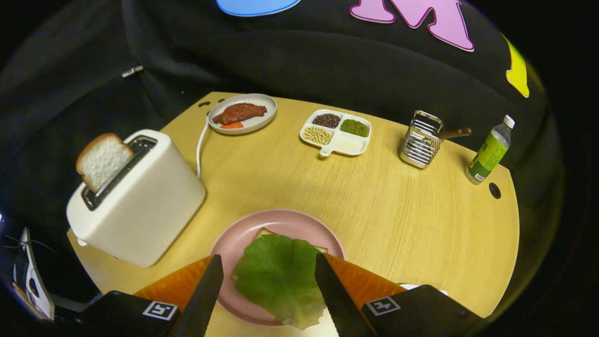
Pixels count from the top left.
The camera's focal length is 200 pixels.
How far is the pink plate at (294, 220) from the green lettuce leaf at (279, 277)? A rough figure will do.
approx. 120 mm
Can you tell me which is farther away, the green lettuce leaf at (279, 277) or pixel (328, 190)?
pixel (328, 190)
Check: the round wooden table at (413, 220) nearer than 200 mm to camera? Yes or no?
no
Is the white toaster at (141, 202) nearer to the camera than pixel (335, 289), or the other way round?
pixel (335, 289)
